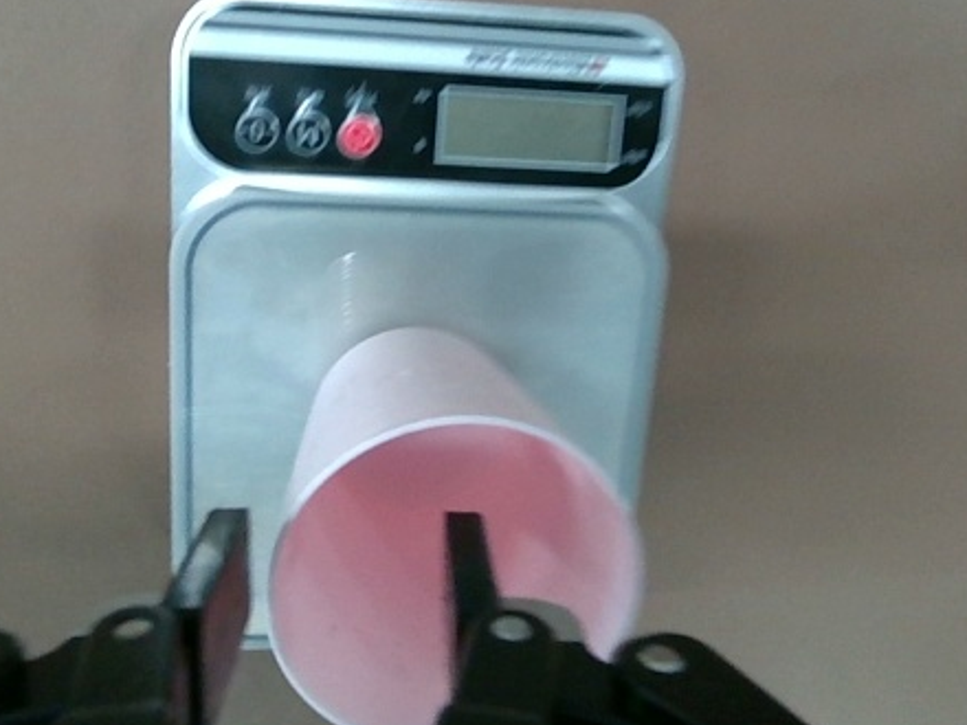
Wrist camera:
Question: What's the approach-axis offset to the pink cup at <381, 570> from the fingertips?
Answer: Roughly 1.8 in.

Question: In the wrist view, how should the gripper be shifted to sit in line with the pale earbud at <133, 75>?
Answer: Not in the image.

Question: Find a small silver scale. Give the pixel, then the depth in inches.
Answer: <423, 124>, 9.8 in

